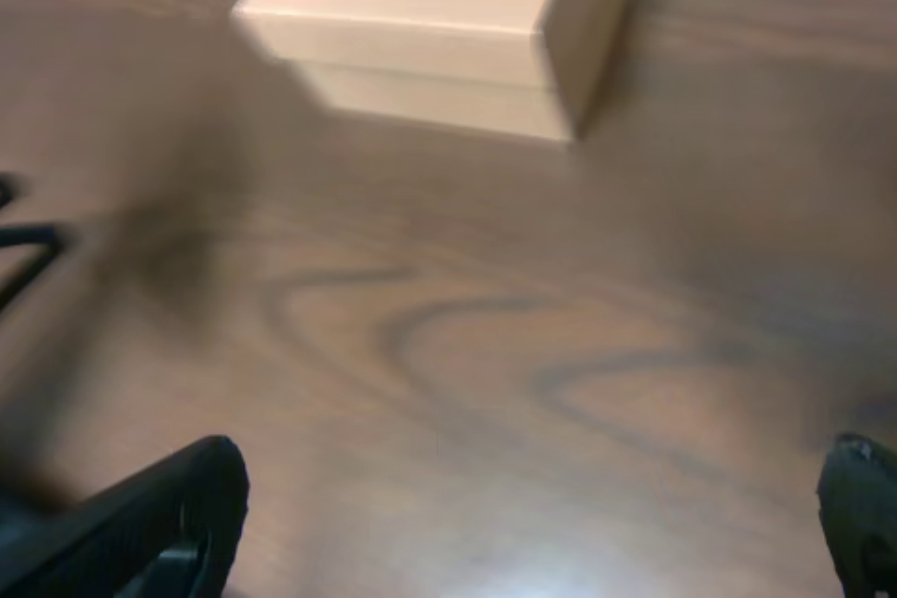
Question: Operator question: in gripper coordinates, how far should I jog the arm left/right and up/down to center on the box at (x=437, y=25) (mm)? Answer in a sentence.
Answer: The gripper should go 45 mm to the left and 54 mm up.

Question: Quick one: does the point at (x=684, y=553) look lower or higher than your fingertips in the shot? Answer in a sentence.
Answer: The point at (x=684, y=553) is lower in the shot.

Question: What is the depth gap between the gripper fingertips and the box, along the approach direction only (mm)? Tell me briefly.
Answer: 252 mm forward.

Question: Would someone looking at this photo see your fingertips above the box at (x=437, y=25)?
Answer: No.

